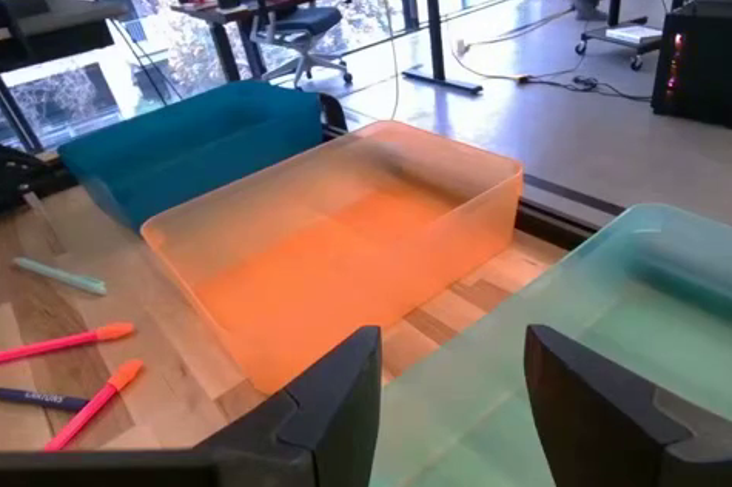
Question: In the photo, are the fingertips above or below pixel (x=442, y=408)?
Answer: above

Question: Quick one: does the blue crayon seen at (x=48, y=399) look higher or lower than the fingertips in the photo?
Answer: lower

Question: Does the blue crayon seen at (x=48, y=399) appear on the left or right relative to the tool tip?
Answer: left

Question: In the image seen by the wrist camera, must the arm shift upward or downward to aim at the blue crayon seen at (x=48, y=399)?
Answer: down

